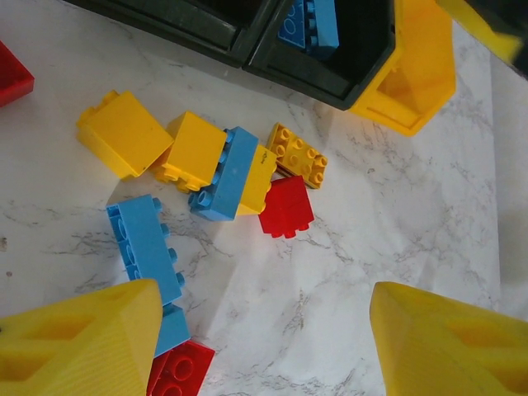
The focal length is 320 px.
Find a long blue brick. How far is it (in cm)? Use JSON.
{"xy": [142, 243], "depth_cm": 17.9}
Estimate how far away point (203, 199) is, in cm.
21.7
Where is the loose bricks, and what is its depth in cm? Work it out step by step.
Position in the image: (198, 153)
Edges: (176, 185), (204, 119)
Span in pixels = √((204 - 176)² + (185 - 119)²) = 72 px
True span ≈ 4.7 cm
Depth = focal length × true span / span in pixels = 320 × 4.7 / 72 = 20.9 cm
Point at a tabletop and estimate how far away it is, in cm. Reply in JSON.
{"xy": [396, 223], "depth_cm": 39.6}
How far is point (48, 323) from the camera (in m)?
0.069
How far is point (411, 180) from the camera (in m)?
0.425
